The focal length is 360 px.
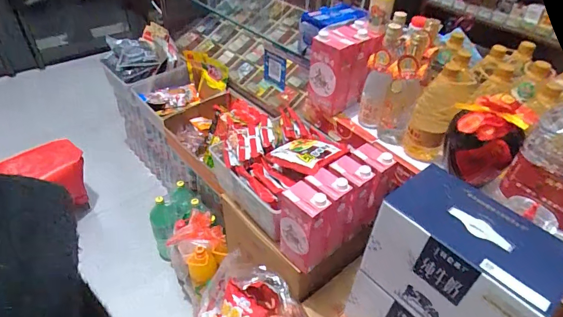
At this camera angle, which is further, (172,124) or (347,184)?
(172,124)

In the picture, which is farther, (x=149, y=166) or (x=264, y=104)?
(x=149, y=166)

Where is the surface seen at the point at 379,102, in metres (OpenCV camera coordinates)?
(0.240, -0.138, 0.886)

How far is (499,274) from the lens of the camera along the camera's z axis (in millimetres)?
532

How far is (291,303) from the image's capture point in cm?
89.3

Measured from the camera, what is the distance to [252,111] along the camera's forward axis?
4.742 feet

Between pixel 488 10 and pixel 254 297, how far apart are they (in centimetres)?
158.3

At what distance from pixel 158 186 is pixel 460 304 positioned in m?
1.749

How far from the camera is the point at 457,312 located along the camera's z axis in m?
0.603

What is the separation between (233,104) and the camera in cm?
145.9

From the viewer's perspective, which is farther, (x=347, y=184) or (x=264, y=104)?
(x=264, y=104)

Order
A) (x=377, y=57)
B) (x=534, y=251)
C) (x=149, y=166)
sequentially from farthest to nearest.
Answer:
(x=149, y=166)
(x=377, y=57)
(x=534, y=251)

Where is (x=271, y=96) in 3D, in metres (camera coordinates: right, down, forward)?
(-0.040, -0.243, 1.420)

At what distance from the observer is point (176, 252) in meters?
1.253

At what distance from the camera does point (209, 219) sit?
4.359 feet

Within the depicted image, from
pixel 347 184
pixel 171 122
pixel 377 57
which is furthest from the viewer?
pixel 171 122

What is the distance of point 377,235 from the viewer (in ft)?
2.218

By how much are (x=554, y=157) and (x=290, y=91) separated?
91.0cm

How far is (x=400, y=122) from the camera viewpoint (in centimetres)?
89.2

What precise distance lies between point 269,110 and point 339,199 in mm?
744

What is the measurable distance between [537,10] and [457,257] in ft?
4.606

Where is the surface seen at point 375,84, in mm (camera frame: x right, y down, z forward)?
(233, -184, 902)

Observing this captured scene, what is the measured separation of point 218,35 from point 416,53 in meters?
1.081
